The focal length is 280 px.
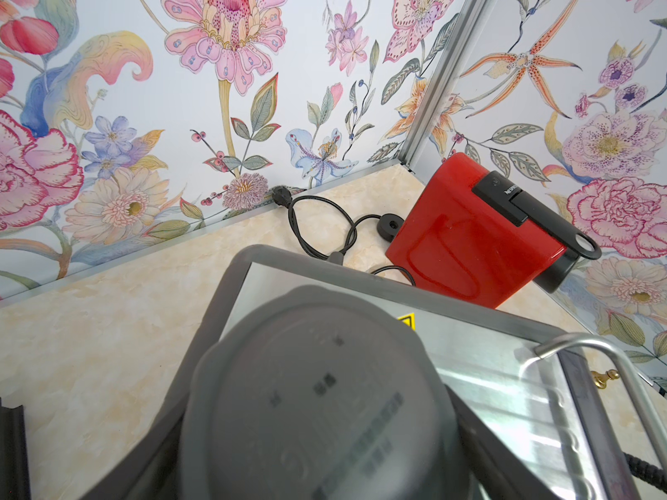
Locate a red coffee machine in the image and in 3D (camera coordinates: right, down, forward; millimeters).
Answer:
[466,242], at (189, -10, 409)

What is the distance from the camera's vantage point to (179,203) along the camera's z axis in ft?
1.442

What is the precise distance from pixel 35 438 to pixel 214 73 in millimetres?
429

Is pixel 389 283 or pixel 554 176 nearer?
pixel 389 283

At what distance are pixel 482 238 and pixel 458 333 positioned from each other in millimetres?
289

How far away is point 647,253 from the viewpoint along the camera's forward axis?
504 mm

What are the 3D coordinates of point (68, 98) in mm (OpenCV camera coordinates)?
(-272, -145, 271)

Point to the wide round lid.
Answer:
(314, 398)

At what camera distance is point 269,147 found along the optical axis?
0.479m

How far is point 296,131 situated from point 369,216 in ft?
0.690

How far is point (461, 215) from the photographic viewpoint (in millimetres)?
399

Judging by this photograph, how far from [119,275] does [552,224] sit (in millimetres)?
588

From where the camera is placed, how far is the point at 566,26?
475mm

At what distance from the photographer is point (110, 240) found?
0.405 m

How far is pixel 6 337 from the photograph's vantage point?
0.324 m

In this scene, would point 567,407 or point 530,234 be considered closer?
point 567,407

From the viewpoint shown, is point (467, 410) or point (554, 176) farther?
point (554, 176)

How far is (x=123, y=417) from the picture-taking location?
308 millimetres

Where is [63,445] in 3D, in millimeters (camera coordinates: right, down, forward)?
(-282, 191, 284)
